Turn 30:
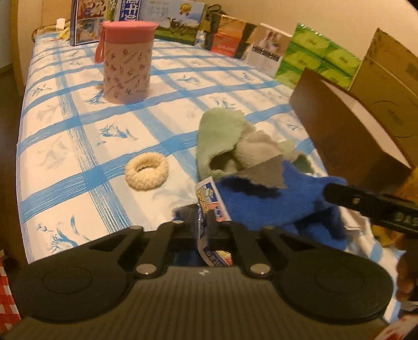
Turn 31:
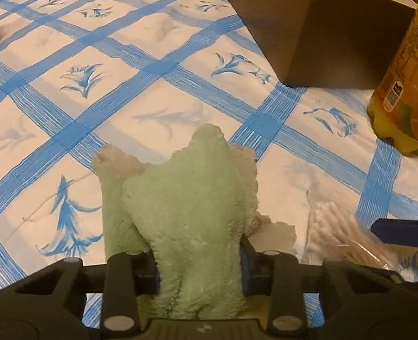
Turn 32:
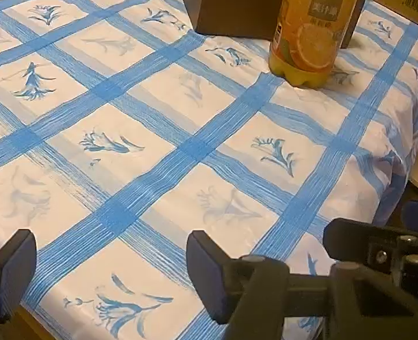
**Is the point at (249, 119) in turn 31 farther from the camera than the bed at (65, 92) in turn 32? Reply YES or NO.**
NO

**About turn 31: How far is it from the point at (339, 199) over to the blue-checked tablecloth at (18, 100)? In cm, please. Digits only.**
30.3

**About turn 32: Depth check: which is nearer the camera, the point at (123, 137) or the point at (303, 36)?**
point at (123, 137)

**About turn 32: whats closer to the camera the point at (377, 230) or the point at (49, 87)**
point at (377, 230)

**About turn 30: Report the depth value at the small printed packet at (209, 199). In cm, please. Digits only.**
15.3

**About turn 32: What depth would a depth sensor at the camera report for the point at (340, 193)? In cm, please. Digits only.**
40.4

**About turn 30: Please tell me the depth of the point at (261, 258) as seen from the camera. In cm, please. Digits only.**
6.6

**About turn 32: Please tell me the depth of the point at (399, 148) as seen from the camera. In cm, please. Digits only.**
51.5

